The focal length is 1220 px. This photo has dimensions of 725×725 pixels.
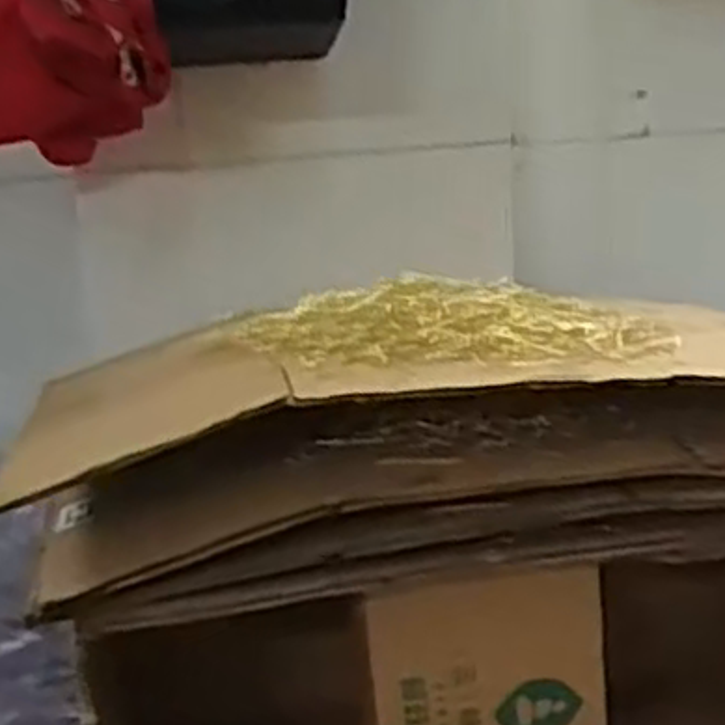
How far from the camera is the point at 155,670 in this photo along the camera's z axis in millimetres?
843

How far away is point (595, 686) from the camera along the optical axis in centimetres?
76.6

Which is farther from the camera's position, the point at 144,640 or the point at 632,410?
the point at 144,640

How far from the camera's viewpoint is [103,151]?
0.93 m

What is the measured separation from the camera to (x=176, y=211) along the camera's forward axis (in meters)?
0.97

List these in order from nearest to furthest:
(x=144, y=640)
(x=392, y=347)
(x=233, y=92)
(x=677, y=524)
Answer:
(x=677, y=524)
(x=392, y=347)
(x=144, y=640)
(x=233, y=92)

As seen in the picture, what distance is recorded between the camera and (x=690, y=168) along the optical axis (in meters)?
1.17

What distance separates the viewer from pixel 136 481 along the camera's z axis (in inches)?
29.82

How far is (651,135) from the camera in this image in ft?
3.78

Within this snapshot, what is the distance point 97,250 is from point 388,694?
16.72 inches

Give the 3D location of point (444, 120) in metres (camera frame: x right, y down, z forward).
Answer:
(0.065, -0.192, 1.007)

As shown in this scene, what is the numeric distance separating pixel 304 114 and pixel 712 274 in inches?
17.50

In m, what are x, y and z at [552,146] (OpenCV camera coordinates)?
(0.170, -0.191, 1.127)

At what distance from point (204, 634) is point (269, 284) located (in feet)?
1.00

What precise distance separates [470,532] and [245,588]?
13.1 cm

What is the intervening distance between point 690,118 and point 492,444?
0.59 m

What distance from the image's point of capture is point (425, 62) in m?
0.99

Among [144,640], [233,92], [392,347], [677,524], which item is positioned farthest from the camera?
[233,92]

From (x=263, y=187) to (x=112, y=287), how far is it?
0.14 meters

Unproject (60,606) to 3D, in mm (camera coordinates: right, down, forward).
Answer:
(-162, 131, 645)

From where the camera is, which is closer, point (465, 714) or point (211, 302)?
point (465, 714)

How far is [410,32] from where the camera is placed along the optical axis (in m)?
0.99
